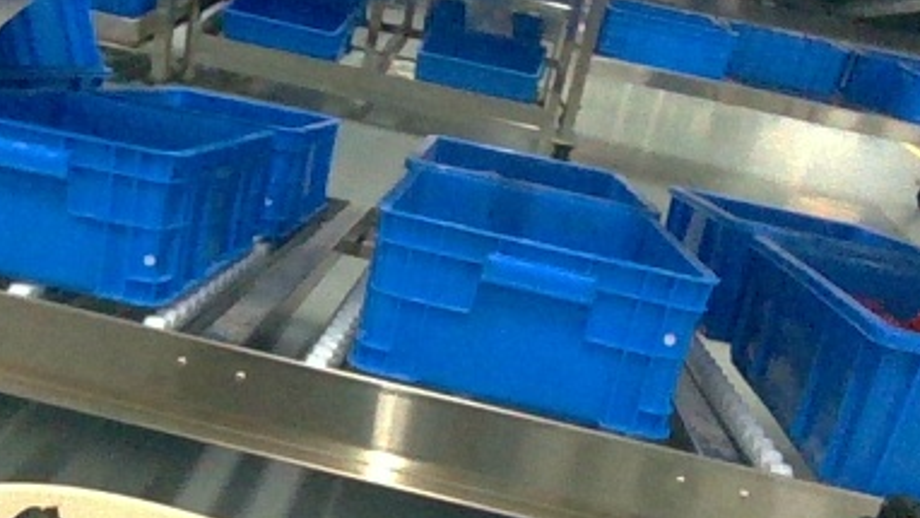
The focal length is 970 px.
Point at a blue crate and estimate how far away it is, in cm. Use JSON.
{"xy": [547, 302], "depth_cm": 92.0}
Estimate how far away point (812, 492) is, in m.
0.876
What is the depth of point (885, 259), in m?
1.307
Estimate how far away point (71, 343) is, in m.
0.925
